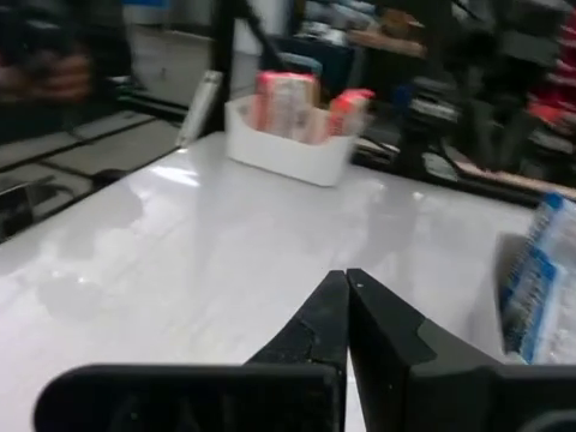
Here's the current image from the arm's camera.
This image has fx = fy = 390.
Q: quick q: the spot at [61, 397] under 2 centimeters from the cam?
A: No
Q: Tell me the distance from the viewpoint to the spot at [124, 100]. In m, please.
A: 0.780 meters
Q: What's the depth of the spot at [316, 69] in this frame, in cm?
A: 257.1 centimeters
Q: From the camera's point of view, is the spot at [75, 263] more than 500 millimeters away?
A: No
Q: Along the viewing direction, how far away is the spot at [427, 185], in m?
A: 0.650 meters
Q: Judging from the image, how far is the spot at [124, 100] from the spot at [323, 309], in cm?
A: 81.3 centimeters
